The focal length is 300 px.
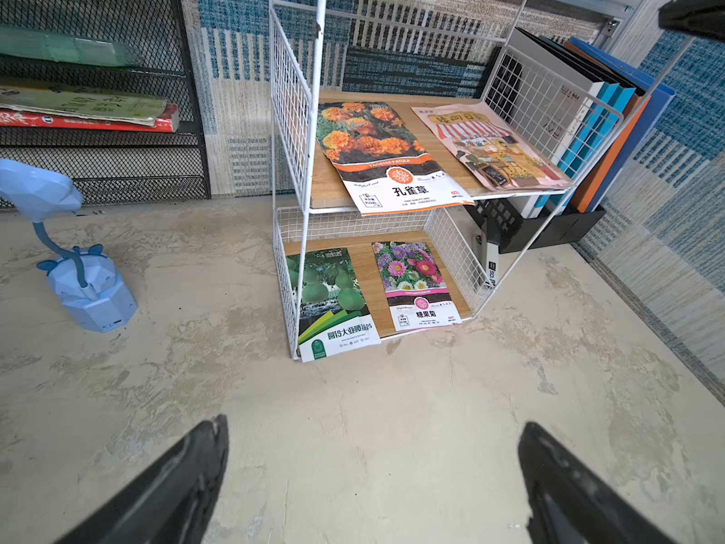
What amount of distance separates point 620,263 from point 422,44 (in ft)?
2.036

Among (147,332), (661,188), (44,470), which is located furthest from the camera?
(661,188)

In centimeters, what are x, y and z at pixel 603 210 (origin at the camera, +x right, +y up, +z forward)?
(53.5, 12.8, 65.4)

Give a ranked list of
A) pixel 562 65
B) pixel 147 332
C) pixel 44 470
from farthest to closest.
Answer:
pixel 562 65, pixel 147 332, pixel 44 470

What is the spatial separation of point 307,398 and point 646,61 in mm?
869

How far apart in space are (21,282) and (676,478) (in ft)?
3.020

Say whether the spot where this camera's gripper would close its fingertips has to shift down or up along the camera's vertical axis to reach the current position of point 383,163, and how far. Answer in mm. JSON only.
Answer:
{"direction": "up", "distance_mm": 140}

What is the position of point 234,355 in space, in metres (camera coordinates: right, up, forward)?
(-0.167, -0.101, 0.404)

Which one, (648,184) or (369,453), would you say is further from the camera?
(648,184)

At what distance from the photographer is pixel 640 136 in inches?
20.06

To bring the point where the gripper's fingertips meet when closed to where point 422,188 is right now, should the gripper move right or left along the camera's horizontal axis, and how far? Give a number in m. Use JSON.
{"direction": "right", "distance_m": 0.050}

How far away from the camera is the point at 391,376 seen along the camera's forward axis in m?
0.429

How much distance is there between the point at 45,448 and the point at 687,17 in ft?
1.986

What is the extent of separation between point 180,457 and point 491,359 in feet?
1.572

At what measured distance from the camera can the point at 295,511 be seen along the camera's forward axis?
1.052 feet

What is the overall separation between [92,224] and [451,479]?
0.620 meters

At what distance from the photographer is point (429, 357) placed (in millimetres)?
458

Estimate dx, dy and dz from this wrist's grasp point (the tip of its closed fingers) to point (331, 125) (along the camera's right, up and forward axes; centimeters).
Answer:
(-3.4, 18.4, 20.2)

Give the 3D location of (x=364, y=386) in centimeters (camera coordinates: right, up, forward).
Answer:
(0.2, -14.3, 41.2)

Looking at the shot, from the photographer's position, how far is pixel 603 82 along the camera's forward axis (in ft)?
1.352

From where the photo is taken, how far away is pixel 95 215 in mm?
499

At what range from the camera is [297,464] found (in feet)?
1.130

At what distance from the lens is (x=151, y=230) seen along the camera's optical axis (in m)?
0.501

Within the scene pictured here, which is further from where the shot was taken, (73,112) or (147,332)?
(147,332)

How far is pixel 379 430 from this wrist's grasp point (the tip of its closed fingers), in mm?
317

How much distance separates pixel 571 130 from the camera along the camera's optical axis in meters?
0.454

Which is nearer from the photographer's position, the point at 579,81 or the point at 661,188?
the point at 579,81
